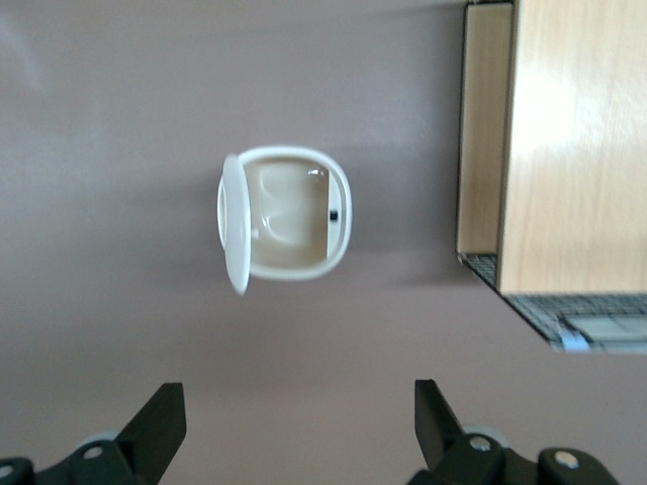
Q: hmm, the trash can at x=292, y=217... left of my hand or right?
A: left
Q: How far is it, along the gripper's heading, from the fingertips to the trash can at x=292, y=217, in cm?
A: 37.0
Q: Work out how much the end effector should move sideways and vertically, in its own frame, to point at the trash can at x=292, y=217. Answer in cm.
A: left 3.9, up 4.0
